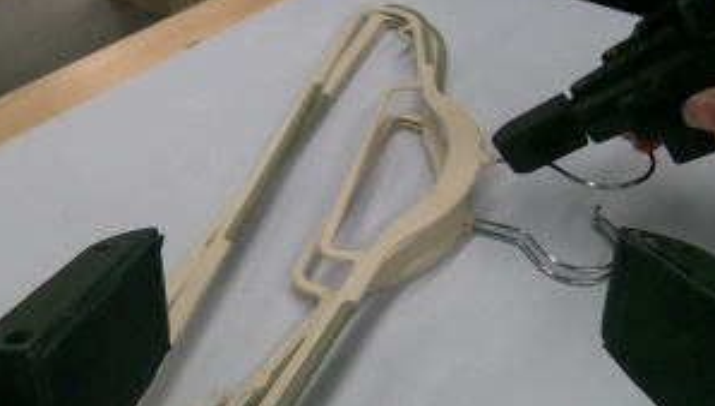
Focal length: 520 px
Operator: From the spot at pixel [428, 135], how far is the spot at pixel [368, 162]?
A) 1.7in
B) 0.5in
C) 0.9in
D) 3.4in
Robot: A)
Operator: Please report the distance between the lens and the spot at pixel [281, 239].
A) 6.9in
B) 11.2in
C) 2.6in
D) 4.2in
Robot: B)
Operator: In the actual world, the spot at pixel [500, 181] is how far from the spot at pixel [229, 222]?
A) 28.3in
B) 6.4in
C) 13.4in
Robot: B)
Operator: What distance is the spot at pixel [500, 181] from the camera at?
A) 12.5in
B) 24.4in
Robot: A)
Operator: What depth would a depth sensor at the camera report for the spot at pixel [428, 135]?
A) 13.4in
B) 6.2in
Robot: A)
